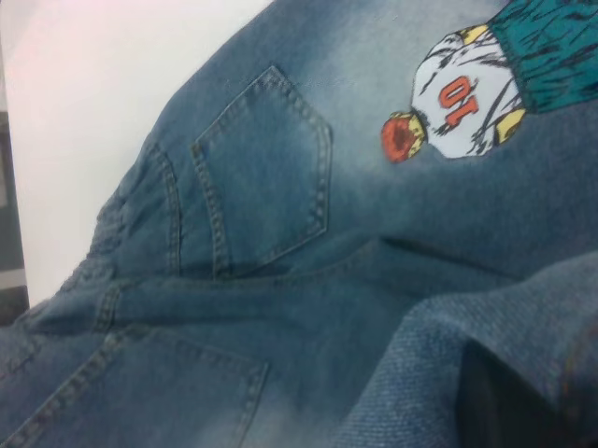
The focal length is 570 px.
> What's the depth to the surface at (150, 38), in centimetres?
It's 47.6 centimetres away.
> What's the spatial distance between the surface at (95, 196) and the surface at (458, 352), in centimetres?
They're about 54.9 centimetres apart.
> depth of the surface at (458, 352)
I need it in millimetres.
Close to 113 millimetres.
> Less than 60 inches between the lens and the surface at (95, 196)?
yes
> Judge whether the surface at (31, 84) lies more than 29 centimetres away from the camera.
yes
